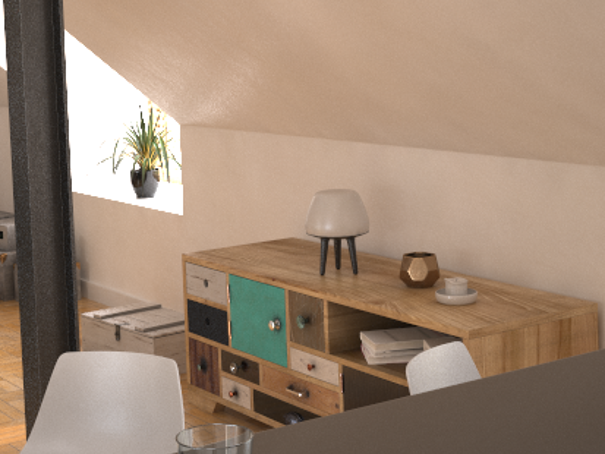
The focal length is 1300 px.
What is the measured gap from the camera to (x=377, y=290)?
460 cm

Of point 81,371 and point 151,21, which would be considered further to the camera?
point 151,21

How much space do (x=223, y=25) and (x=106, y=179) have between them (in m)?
3.17

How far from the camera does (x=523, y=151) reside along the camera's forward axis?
4.49 meters

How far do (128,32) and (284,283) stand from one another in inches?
59.3

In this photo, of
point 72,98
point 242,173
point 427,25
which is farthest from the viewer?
point 72,98

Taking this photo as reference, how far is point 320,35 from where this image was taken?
14.8ft

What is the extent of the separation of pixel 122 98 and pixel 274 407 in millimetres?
3451

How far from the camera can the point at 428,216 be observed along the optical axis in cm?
501

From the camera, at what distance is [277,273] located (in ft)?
16.3

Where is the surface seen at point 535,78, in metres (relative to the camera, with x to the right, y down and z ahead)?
(0.70, -0.45, 3.93)

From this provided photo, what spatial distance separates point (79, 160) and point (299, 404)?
3.44m

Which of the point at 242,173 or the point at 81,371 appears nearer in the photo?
the point at 81,371

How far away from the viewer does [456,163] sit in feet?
15.9

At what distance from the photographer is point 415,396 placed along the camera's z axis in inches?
93.2

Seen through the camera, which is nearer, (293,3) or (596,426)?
(596,426)

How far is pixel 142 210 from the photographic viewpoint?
695 centimetres

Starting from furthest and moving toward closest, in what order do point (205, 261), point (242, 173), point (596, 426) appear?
point (242, 173) > point (205, 261) > point (596, 426)

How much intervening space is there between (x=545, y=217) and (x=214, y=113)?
2.03 meters

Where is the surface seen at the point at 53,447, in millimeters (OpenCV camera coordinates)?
(-559, 492, 2938)

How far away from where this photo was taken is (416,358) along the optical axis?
9.28ft

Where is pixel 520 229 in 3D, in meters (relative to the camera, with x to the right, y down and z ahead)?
(0.76, 0.00, 4.61)

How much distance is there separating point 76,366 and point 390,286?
74.7 inches
